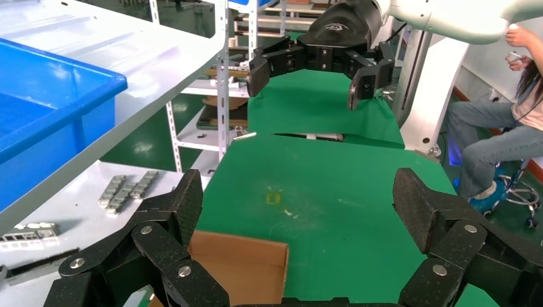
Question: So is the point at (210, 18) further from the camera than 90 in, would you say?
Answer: Yes

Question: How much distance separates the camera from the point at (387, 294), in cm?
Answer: Approximately 50.2 cm.

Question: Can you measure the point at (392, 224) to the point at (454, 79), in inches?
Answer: I get 58.1 in.

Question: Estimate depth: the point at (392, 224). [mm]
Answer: 637 mm, roughly.

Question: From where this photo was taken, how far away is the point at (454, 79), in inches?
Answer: Estimated at 68.0 in.

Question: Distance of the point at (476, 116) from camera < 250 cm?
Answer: Yes

